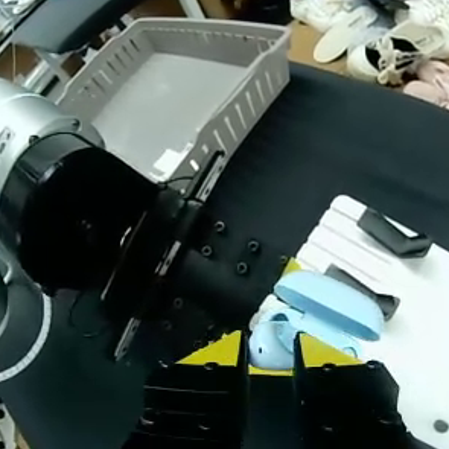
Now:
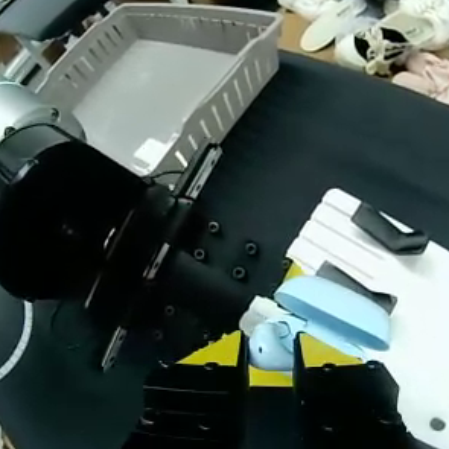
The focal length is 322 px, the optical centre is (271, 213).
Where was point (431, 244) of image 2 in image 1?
[434, 246]
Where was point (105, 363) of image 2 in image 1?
[118, 353]
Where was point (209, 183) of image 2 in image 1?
[218, 187]
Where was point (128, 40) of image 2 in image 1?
[145, 54]
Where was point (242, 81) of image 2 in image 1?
[254, 93]
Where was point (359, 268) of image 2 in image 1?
[365, 271]
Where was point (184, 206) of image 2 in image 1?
[194, 207]
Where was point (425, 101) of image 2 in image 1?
[434, 109]
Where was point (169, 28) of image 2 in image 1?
[184, 42]
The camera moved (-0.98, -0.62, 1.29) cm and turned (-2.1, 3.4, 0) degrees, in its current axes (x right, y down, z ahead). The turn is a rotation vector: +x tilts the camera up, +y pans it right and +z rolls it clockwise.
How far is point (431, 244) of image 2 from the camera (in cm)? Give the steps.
Same point in image 1: (434, 246)
Lens distortion: too large to triangulate
Depth ~ 26.7 cm
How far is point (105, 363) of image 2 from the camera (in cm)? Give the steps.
Same point in image 1: (118, 353)
Lens distortion: too large to triangulate
Depth ~ 14.3 cm
